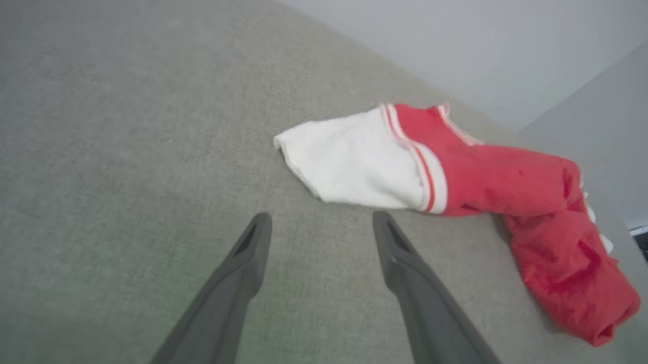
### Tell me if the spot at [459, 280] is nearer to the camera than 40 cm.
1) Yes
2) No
1

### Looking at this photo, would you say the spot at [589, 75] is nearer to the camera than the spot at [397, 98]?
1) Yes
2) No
2

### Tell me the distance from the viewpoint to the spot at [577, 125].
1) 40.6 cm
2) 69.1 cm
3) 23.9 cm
2

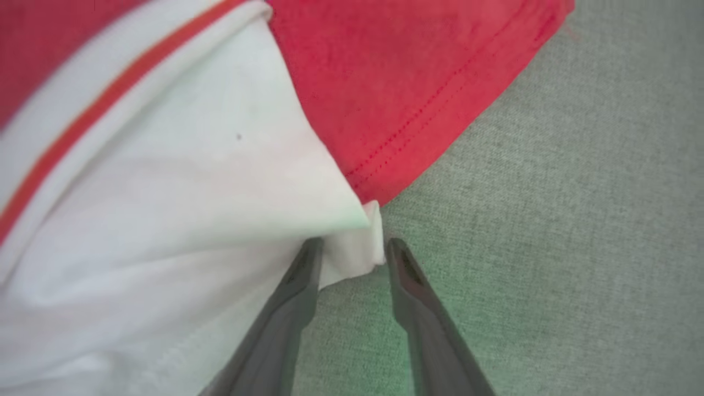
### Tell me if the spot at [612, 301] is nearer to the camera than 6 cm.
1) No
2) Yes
1

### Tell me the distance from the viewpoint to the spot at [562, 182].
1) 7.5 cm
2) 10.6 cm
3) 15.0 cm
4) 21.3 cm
2

